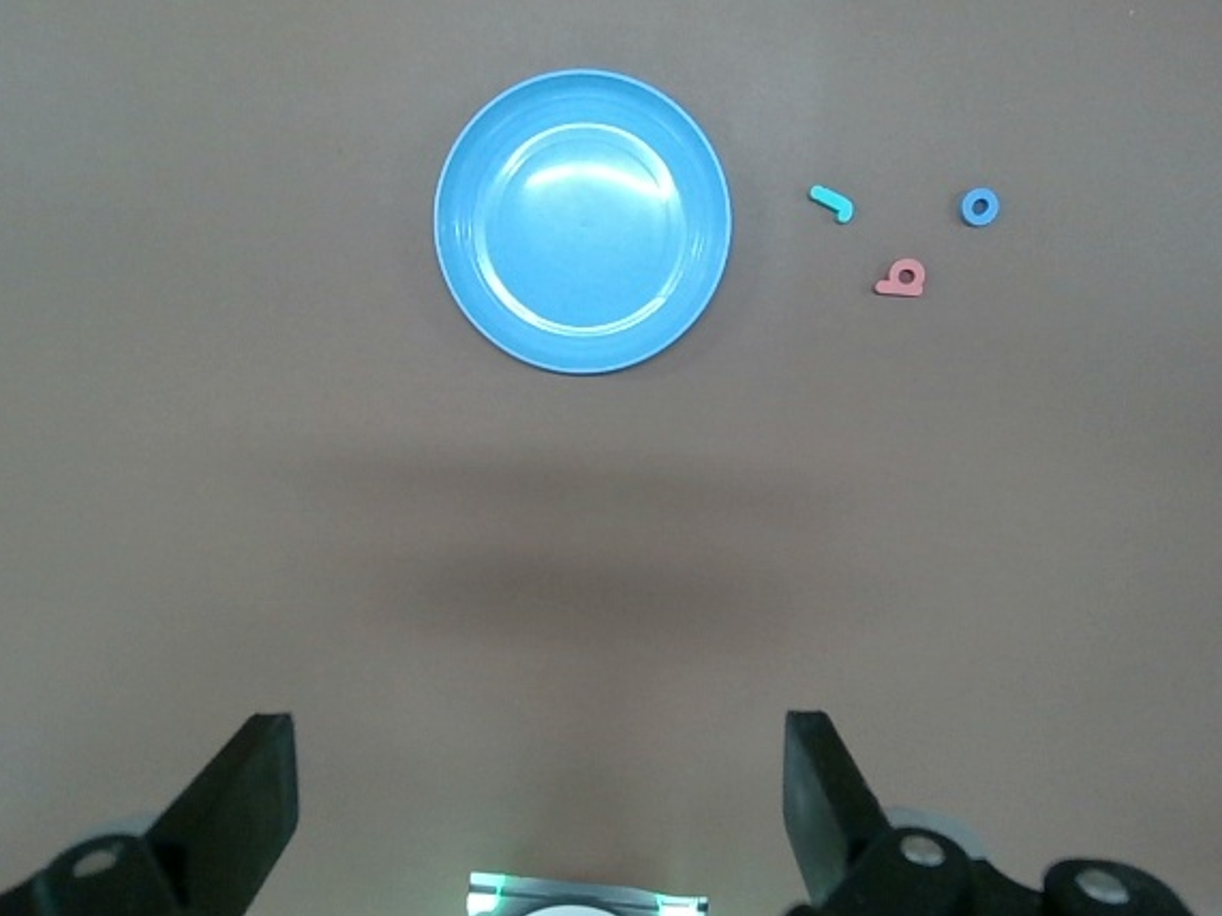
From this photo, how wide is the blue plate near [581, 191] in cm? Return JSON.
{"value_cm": 20}

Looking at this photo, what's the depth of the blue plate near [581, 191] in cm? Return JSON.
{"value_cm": 56}

